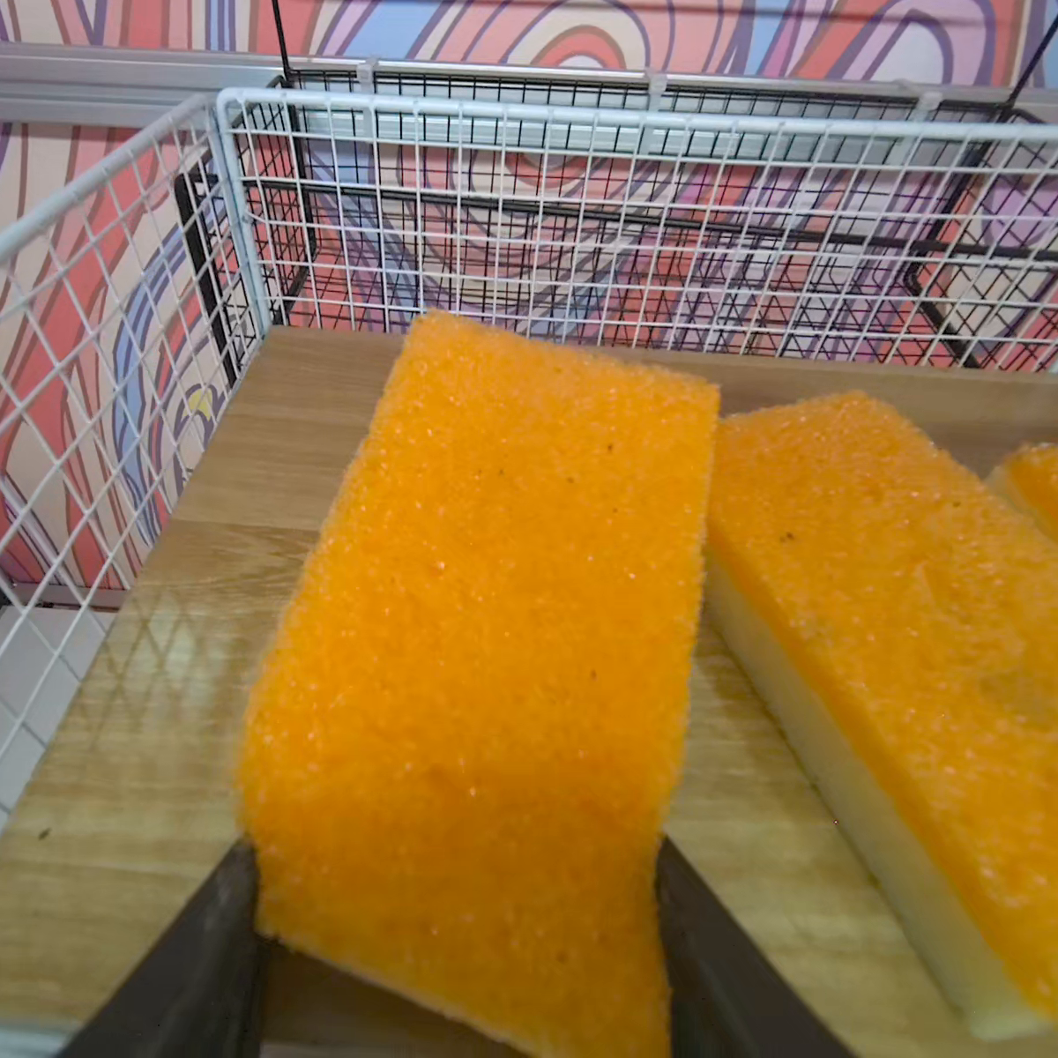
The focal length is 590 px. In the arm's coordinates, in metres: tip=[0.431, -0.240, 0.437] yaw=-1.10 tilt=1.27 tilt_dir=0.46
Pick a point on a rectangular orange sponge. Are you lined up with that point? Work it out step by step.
Rectangular orange sponge: pixel (477, 597)
Spot straight below the gripper: (445, 862)
Gap right in the image ≈ 0.003 m
Gap up in the image ≈ 0.026 m
Image right, in the arm's axes = (cos(yaw), sin(yaw)) = (cos(-1.10), sin(-1.10)) = (0.454, -0.891)
Image up, in the arm's axes = (-sin(yaw), cos(yaw)) = (0.891, 0.454)
Move = gap right × image right + gap up × image up = 0.003 × (0.454, -0.891) + 0.026 × (0.891, 0.454) = (0.025, 0.009) m
New position = tip + move = (0.431, -0.240) + (0.025, 0.009) = (0.456, -0.231) m
Distance to move = √(0.025² + 0.009²) = 0.027 m
Lined up (within 0.02 m)? 0.027 ≥ 0.02, so no
